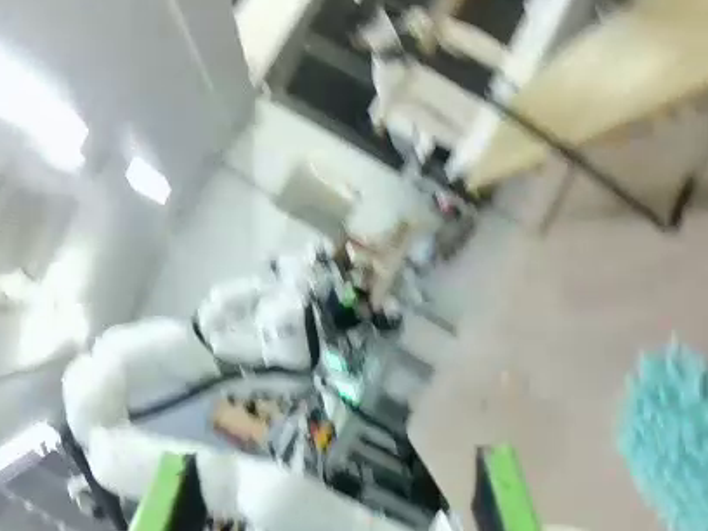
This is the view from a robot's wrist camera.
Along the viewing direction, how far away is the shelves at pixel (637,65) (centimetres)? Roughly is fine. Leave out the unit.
51
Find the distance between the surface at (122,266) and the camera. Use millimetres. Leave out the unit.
5029
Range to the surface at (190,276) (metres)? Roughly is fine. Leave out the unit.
6.08
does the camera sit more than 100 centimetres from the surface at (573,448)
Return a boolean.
false
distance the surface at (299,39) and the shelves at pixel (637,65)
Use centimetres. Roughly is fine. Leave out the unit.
620
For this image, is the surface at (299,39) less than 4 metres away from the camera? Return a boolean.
false
